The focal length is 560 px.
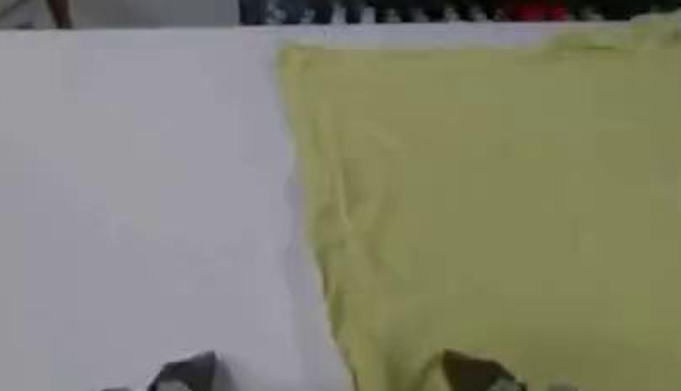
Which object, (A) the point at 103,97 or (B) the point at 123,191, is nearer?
(B) the point at 123,191

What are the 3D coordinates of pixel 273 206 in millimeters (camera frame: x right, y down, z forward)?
(-40, 7, 325)

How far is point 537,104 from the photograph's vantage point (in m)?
0.457

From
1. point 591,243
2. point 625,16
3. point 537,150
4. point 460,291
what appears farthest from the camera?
point 625,16

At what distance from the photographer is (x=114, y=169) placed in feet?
1.166

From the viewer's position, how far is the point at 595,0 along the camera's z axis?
1.552 meters

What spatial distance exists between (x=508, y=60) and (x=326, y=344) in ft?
1.283

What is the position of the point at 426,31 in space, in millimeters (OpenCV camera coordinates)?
(89, -172, 612)

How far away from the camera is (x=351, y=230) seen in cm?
30.5

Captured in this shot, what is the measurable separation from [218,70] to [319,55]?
9.5 cm

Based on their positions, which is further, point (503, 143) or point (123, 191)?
point (503, 143)

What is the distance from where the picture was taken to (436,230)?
0.309 meters

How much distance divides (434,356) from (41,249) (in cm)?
20.7

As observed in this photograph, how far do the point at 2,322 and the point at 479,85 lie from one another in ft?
1.294

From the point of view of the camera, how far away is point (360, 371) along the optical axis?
221mm

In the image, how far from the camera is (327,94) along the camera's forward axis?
462 millimetres

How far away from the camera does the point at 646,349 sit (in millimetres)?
243

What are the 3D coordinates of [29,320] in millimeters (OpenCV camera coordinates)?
(-141, 56, 240)

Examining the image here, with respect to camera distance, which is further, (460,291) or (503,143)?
(503,143)

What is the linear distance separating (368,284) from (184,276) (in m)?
0.090

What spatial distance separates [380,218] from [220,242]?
0.293 ft

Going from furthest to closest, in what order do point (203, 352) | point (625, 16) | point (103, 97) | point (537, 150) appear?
point (625, 16) → point (103, 97) → point (537, 150) → point (203, 352)

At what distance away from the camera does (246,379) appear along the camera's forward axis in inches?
8.60
